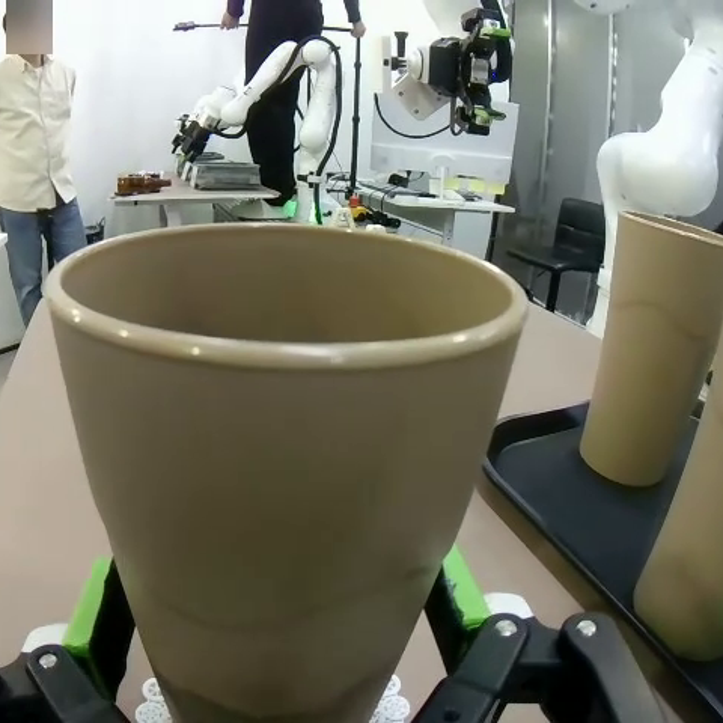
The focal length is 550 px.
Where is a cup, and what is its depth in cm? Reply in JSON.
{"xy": [285, 437], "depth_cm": 5.8}
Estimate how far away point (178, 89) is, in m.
2.560
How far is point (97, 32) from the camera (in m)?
2.242
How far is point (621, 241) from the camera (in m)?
0.260
